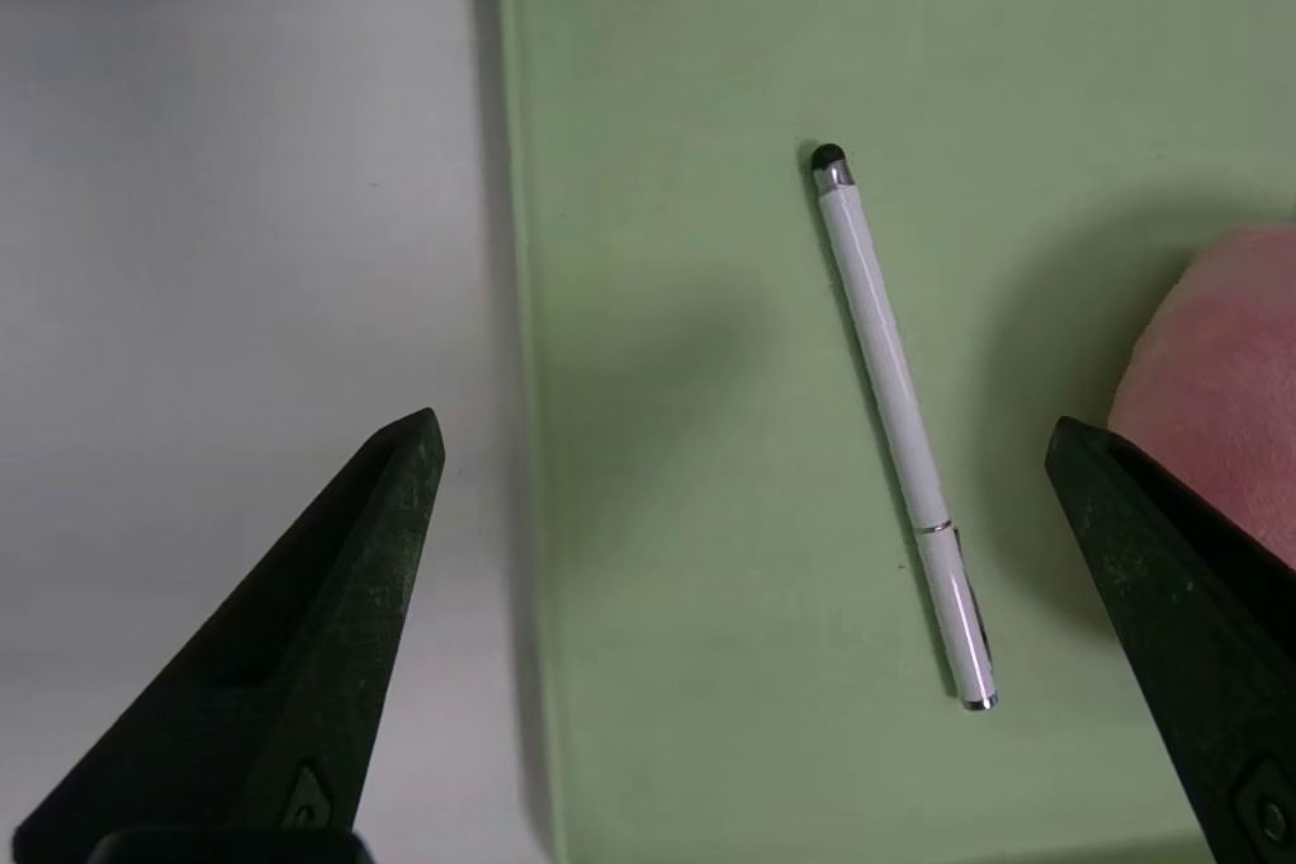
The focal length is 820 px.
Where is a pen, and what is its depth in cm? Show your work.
Position in the image: (900, 425)
Opposite edges: (823, 144), (984, 709)
Size in pixels = sqrt((984 - 823)**2 + (709 - 144)**2) = 587 px
Physical size ~ 14.4 cm
Distance = focal length * physical size / size in pixels = 820 * 14.4 / 587 = 20.1 cm
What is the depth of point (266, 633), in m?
0.079
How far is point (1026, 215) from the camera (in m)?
0.203
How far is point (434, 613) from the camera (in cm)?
19.1
